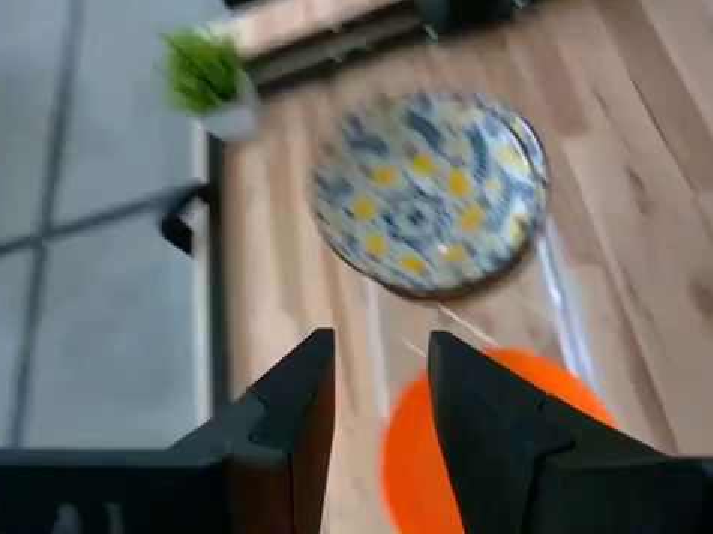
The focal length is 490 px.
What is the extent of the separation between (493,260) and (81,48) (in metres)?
2.820

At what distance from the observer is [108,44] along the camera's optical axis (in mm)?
2348

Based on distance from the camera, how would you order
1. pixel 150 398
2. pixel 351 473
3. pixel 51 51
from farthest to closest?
pixel 51 51 > pixel 150 398 > pixel 351 473

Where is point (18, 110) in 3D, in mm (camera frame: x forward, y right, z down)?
(2393, -1705, -792)

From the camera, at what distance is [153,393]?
151.7 centimetres

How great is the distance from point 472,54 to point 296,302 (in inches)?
14.72

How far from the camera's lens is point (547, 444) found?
6.1cm

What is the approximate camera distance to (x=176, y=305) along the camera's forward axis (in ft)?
5.287

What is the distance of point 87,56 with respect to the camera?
2370 millimetres

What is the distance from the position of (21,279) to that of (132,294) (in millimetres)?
604

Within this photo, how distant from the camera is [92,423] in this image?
1551mm

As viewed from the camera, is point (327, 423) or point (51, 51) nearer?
point (327, 423)

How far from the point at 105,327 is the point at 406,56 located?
1.492m

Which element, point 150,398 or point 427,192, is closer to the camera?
point 427,192

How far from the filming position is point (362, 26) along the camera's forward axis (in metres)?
0.667

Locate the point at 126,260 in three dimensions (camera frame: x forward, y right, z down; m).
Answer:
(1.768, -0.848, -0.025)

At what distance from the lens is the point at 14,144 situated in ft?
7.522

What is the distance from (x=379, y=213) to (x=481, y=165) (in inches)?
2.73

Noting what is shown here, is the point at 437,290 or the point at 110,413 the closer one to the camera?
the point at 437,290

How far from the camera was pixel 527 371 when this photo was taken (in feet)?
0.839

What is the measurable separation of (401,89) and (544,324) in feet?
1.124

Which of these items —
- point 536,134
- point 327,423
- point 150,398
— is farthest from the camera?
point 150,398

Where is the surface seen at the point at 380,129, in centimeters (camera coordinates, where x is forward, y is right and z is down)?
(30.2, 1.5, -8.5)
